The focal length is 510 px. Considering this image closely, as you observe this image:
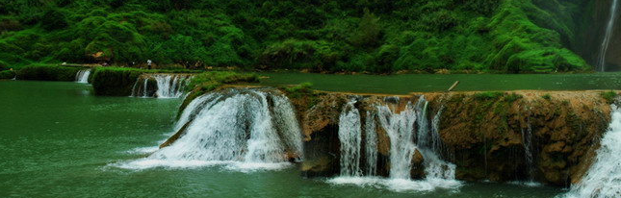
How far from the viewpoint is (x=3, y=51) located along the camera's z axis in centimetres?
4519

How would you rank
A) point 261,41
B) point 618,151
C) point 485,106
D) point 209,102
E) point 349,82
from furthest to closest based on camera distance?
point 261,41 → point 349,82 → point 209,102 → point 485,106 → point 618,151

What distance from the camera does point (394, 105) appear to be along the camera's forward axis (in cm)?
1193

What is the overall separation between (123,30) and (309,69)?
17277mm

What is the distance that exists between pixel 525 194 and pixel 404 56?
3986cm

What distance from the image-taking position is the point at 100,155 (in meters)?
13.3

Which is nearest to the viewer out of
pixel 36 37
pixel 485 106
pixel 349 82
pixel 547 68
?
pixel 485 106

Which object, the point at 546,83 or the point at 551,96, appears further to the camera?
the point at 546,83

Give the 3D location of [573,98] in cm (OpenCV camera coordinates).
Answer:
(551, -1, 1038)

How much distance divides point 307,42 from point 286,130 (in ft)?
127

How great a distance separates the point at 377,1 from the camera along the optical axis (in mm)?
61634

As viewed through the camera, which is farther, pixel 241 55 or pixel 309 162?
pixel 241 55

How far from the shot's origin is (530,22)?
4654 cm

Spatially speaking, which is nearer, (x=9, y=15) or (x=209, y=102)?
(x=209, y=102)

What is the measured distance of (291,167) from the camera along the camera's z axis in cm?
1205

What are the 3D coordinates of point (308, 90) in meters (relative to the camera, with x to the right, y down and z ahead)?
(-0.04, -0.22, 13.53)

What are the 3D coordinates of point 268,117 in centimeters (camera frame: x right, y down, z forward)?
(-108, 48, 1349)

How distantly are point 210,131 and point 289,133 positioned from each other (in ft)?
6.79

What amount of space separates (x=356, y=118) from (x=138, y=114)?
453 inches

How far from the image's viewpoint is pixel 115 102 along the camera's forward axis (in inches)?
987

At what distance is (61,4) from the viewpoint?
55.9 meters

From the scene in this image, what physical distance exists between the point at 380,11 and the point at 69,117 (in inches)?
1813

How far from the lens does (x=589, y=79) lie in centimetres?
2522
